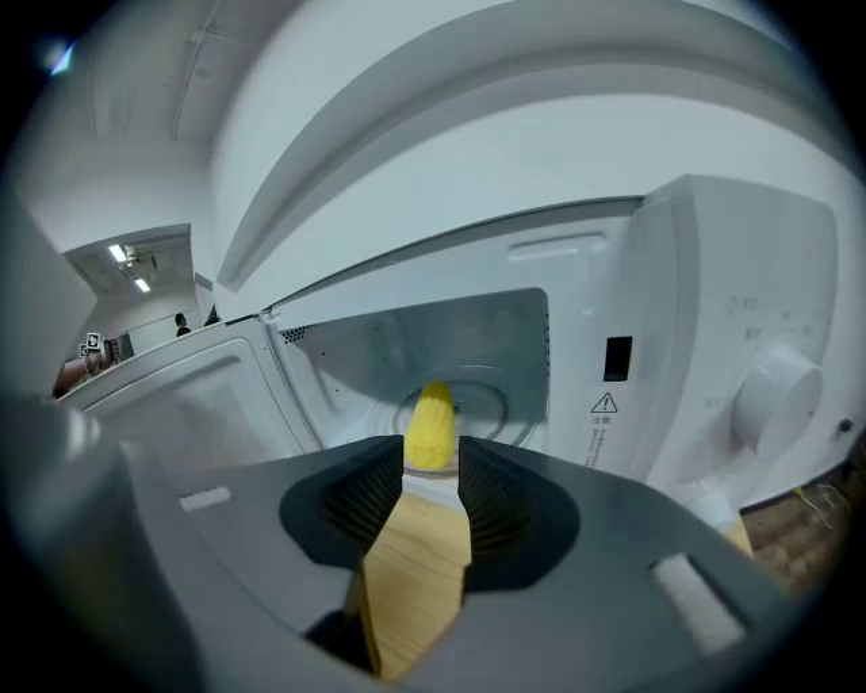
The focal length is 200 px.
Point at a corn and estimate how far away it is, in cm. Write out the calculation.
Location: (430, 422)
Opposite edges: (409, 425), (455, 425)
Apparent size = 455 − 409 = 46 px
Physical size ≈ 4.9 cm
Distance from the camera = focal length × physical size / apparent size = 200 × 4.9 / 46 = 21.3 cm
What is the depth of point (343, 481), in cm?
5.7
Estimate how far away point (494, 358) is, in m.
0.372
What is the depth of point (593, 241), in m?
0.064
